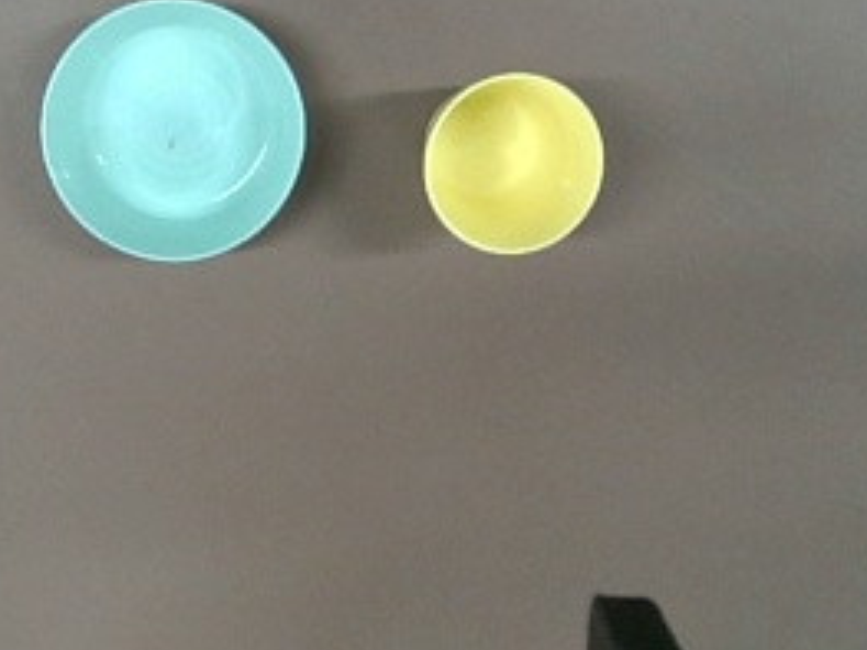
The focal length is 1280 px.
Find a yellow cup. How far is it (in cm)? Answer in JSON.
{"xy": [519, 140], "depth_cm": 60.7}
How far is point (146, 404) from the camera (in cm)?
63.9
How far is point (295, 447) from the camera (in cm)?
64.4
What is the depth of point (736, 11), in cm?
61.5
